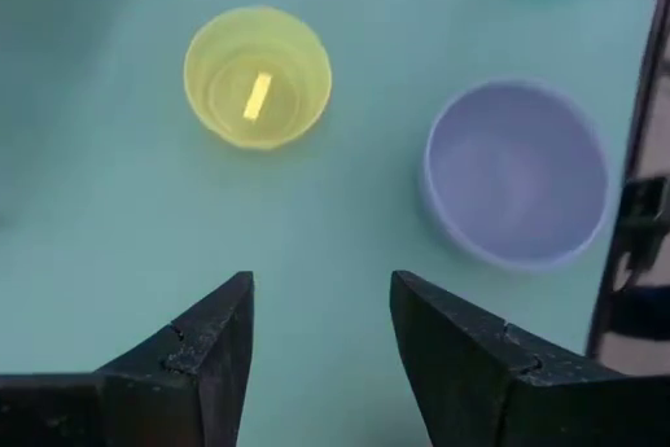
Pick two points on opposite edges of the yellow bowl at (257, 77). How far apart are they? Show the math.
Physical size ≈ 11.7 cm
Edge pixels: (225, 13), (289, 140)
Size in pixels = √((289 − 225)² + (140 − 13)²) = 142 px
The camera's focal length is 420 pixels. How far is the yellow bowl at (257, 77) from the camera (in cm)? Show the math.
Distance from the camera = focal length × physical size / size in pixels = 420 × 11.7 / 142 = 34.6 cm
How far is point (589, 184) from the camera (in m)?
0.342
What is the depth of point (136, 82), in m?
0.381
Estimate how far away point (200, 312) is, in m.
0.080
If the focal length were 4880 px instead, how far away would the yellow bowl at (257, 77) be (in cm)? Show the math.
Distance from the camera = focal length × physical size / size in pixels = 4880 × 11.7 / 142 = 402.1 cm
